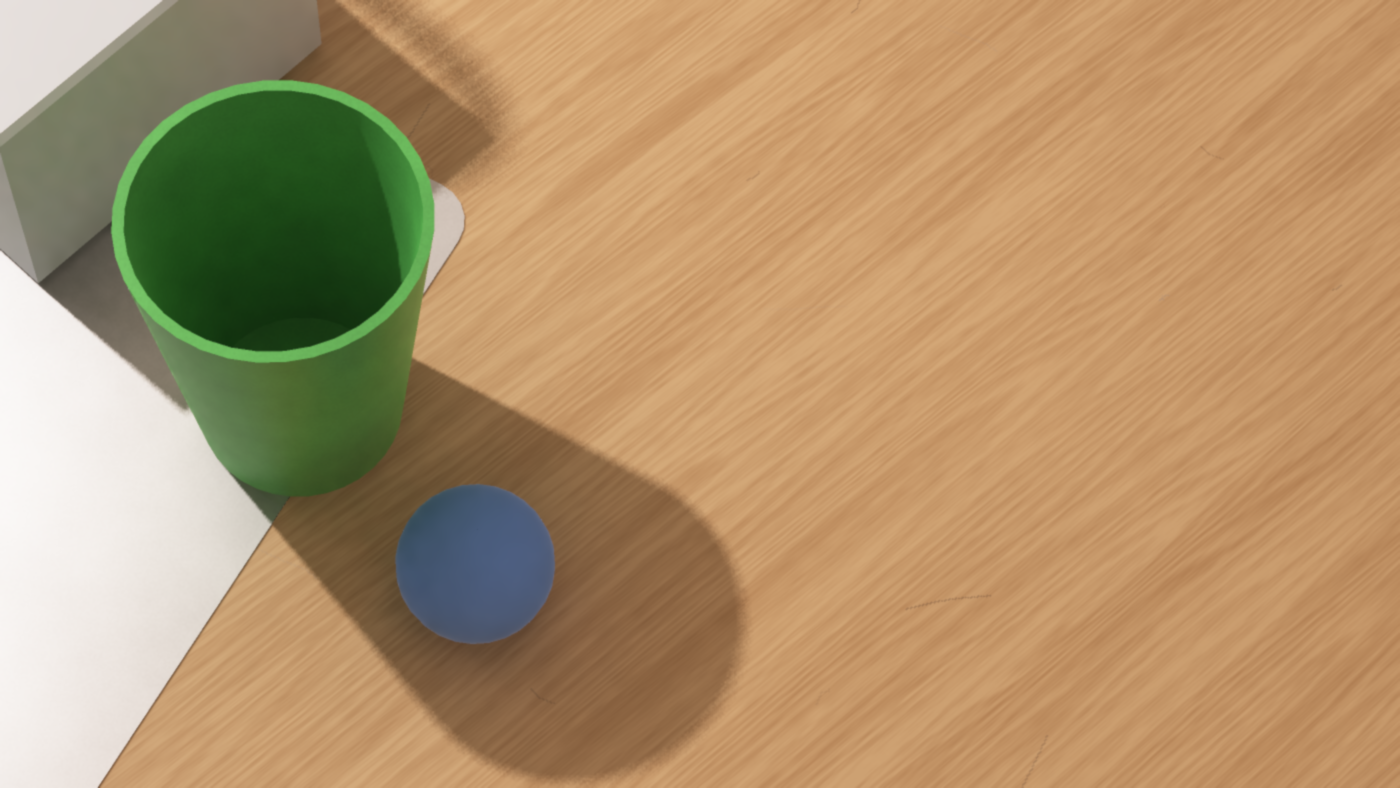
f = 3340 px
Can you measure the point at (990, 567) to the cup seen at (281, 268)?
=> 0.213 m
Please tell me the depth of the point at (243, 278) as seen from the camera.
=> 0.922 m
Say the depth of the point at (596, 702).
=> 0.905 m
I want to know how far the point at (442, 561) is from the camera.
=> 0.878 m
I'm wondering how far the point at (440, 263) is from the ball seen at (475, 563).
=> 0.118 m
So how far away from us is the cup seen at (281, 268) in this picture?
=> 0.925 m
